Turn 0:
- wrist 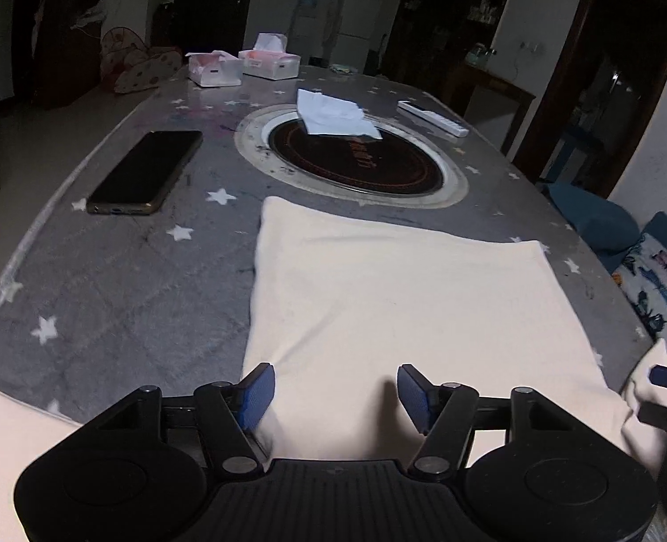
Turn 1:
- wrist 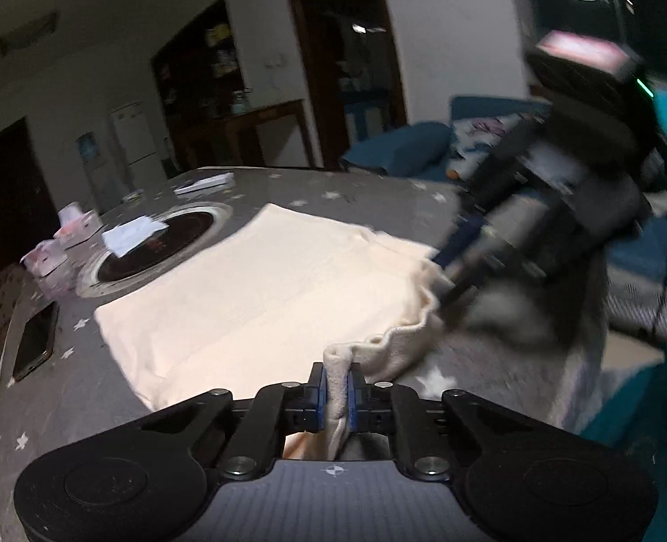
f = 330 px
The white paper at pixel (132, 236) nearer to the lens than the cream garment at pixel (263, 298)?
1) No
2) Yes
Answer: 1
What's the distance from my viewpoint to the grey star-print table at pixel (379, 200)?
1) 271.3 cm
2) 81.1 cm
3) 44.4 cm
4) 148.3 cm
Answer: 3
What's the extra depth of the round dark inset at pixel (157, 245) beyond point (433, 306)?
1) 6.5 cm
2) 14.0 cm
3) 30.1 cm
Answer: 3
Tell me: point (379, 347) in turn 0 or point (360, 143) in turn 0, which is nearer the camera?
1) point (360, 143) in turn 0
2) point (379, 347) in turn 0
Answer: 2
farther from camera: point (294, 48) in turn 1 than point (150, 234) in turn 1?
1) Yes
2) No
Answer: 1
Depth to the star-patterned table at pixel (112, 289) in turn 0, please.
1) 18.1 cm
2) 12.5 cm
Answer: 1
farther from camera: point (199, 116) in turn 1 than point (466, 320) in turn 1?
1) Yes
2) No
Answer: 1
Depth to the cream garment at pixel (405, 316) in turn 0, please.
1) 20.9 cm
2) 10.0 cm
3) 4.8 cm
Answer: 1
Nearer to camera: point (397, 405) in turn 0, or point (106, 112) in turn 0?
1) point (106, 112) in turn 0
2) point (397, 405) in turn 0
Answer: 2
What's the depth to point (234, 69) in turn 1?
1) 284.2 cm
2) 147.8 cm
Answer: 1
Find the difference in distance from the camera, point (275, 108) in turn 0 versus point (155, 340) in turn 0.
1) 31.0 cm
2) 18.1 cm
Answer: 1
